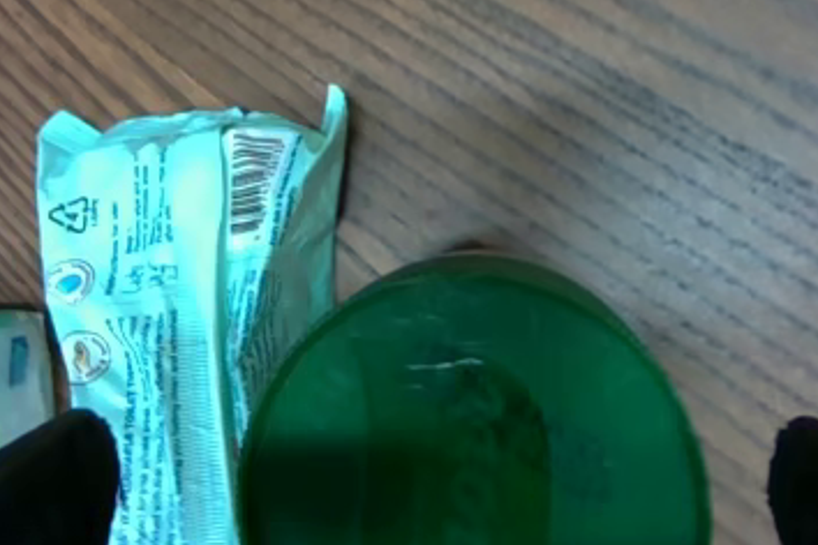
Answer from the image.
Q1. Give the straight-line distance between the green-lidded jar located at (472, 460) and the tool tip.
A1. I estimate 0.008 m.

